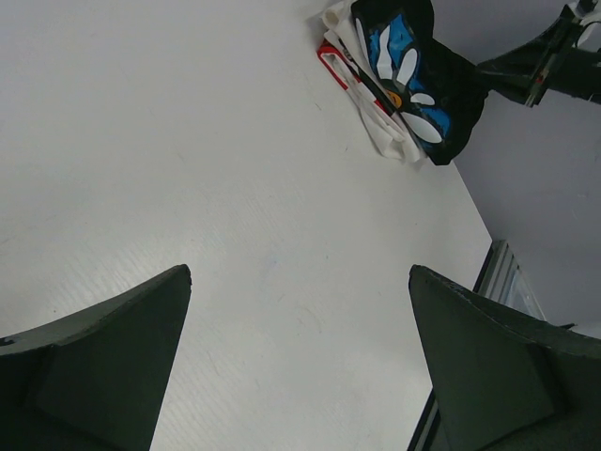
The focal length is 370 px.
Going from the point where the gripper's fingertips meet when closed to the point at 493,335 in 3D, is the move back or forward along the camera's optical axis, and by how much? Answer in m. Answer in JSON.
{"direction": "back", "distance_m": 0.066}

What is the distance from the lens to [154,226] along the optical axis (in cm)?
31.0

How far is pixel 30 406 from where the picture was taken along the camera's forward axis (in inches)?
2.48

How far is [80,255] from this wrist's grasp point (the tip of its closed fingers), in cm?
20.2

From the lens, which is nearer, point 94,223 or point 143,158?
point 94,223

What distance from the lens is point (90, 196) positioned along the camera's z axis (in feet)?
0.926

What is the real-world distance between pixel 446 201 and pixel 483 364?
62.5 centimetres

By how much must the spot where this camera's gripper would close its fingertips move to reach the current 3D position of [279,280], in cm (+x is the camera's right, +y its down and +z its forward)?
(-2.3, 3.4, 23.4)

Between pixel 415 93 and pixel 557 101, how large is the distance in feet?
0.952

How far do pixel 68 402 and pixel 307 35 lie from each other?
529mm

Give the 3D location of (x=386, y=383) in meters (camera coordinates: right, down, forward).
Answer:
(0.104, 0.190, 0.459)

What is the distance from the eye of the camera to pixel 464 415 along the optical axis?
0.325ft

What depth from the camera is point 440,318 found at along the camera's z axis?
0.116 metres

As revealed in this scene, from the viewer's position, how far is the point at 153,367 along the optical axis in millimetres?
113

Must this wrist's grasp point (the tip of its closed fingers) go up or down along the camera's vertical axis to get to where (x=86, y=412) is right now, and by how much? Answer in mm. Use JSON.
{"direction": "down", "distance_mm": 22}

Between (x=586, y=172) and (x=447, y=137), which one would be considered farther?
(x=586, y=172)

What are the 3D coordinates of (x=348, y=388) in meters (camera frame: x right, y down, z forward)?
(0.052, 0.178, 0.416)

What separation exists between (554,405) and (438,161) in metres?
0.560

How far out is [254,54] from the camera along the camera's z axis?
429mm

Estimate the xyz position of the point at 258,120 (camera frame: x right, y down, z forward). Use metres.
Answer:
(-0.050, -0.124, 0.411)

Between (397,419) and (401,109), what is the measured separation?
16.38 inches

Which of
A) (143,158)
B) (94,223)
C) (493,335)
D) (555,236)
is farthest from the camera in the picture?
(555,236)

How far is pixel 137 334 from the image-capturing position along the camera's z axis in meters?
0.102

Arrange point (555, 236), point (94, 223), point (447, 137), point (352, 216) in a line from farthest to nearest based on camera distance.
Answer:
point (555, 236) > point (447, 137) > point (352, 216) > point (94, 223)

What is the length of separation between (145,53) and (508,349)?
14.73 inches

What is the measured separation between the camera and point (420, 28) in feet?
1.750

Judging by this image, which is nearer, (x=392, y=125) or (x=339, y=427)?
(x=339, y=427)
